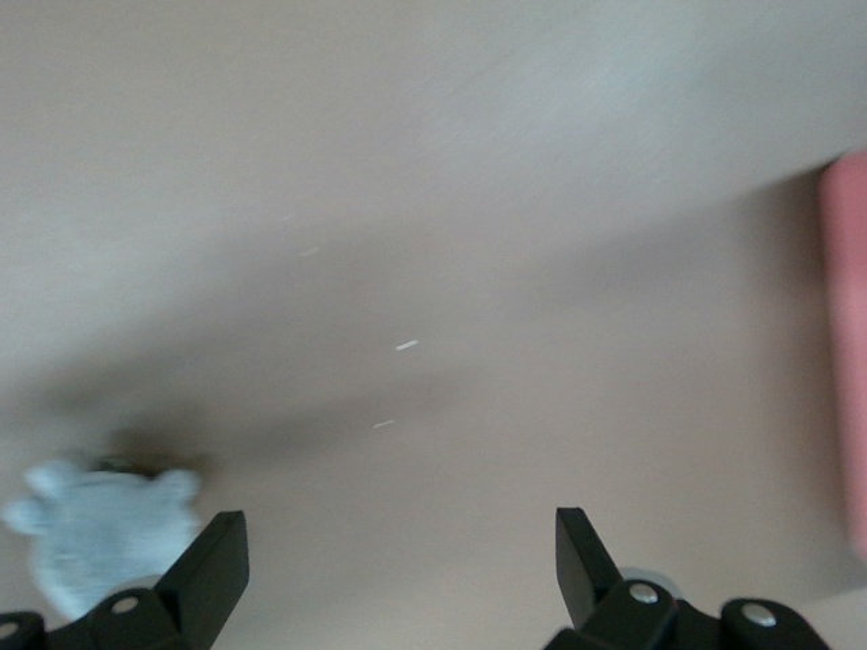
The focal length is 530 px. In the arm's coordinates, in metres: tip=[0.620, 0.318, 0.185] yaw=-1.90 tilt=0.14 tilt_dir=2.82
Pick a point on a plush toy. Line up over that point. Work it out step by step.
Plush toy: pixel (95, 532)
Spot straight below the gripper: (416, 346)
Error right in the picture ≈ -0.208 m
Error up in the picture ≈ -0.109 m
Picture right, in the arm's axes = (cos(yaw), sin(yaw)) = (cos(-1.90), sin(-1.90)) = (-0.323, -0.946)
Picture up, in the arm's axes = (-sin(yaw), cos(yaw)) = (0.946, -0.323)
Move = error right × picture right + error up × picture up = -0.208 × (-0.323, -0.946) + (-0.109) × (0.946, -0.323) = (-0.036, 0.232) m
Goal = tip + move = (0.620, 0.318) + (-0.036, 0.232) = (0.584, 0.550) m
Distance to move = √((-0.036)² + 0.232²) = 0.235 m
Lined up before moving (within 0.02 m)? 0.235 ≥ 0.02, so no
